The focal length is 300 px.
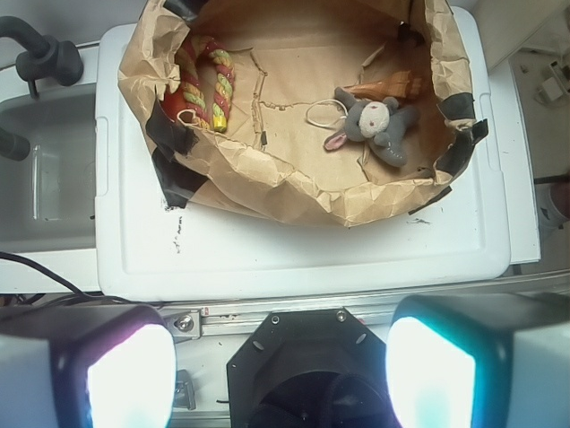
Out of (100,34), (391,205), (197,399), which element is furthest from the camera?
(100,34)

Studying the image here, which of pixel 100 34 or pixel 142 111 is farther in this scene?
pixel 100 34

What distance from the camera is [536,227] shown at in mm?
292

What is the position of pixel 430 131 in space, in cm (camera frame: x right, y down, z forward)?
(13.3, -7.6, 27.1)

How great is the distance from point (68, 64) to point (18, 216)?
181 mm

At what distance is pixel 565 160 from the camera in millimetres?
303

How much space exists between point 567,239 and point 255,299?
33.5 centimetres

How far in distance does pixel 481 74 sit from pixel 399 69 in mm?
94

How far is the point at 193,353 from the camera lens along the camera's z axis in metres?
0.276

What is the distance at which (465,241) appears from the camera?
0.950ft

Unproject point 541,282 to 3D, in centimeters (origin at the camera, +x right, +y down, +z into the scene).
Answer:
(26.4, 6.9, 28.8)

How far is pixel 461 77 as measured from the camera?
20.1 centimetres

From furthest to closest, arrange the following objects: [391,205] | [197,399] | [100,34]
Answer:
[100,34] > [197,399] > [391,205]

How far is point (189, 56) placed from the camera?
0.276m

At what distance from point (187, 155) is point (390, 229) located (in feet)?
0.652

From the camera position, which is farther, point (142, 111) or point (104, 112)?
point (104, 112)

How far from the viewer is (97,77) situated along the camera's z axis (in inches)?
12.29

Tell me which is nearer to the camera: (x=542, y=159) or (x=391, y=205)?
(x=391, y=205)

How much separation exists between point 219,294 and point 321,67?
0.825 ft

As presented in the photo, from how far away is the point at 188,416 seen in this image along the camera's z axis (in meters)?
0.269

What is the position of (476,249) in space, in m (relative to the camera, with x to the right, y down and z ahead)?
(0.189, 0.035, 0.288)

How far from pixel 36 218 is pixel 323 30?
37.2 cm

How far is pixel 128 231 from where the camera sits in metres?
0.286
